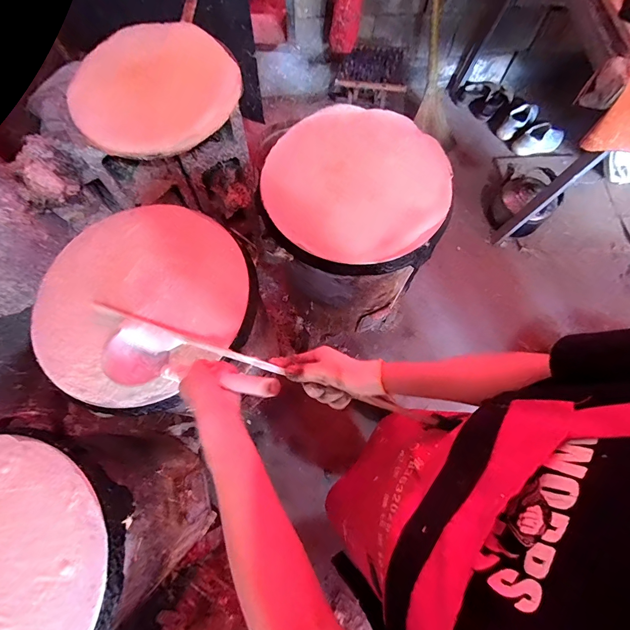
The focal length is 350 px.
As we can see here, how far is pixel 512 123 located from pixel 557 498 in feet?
6.893

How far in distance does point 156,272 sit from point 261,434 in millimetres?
889

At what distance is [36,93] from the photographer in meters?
1.432

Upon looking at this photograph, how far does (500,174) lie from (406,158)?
138.2cm

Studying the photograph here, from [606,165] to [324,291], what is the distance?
1.777m

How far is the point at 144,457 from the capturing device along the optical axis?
29.33 inches

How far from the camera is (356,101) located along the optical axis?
5.958ft

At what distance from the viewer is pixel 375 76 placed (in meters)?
1.653

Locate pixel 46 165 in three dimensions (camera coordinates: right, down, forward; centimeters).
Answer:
(-64.4, -35.9, 83.4)

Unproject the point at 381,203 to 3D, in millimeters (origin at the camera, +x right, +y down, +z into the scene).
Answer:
(136, -227, 708)

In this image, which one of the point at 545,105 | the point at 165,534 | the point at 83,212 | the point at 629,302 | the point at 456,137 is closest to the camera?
the point at 165,534

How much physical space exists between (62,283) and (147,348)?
0.220 m

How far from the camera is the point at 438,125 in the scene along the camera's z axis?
5.894ft

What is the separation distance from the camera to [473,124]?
1882mm

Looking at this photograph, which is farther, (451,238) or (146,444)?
(451,238)

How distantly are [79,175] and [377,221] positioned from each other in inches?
30.11

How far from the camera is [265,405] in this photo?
1372 millimetres

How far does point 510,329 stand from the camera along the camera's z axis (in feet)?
5.055

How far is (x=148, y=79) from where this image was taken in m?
0.828

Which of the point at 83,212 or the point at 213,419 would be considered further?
the point at 83,212

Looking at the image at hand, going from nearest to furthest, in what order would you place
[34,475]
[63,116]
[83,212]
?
[34,475] → [63,116] → [83,212]

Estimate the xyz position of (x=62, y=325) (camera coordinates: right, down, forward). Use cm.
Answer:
(-43.4, 1.7, 59.9)

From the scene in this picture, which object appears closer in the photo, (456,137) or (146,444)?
(146,444)
